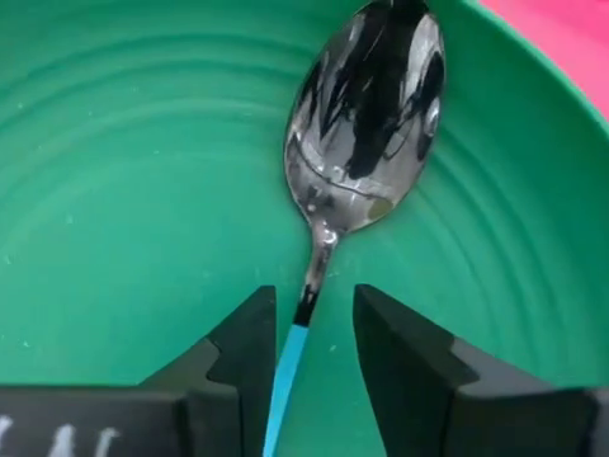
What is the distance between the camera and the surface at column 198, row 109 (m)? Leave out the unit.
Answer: 0.127
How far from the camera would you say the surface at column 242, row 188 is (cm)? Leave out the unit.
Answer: 12.8
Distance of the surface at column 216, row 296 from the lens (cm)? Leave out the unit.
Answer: 12.5
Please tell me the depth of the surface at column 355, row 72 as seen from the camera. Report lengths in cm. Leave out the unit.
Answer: 11.0
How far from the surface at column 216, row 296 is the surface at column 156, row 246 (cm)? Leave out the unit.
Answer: 2.4
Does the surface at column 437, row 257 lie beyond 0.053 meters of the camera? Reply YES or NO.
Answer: YES
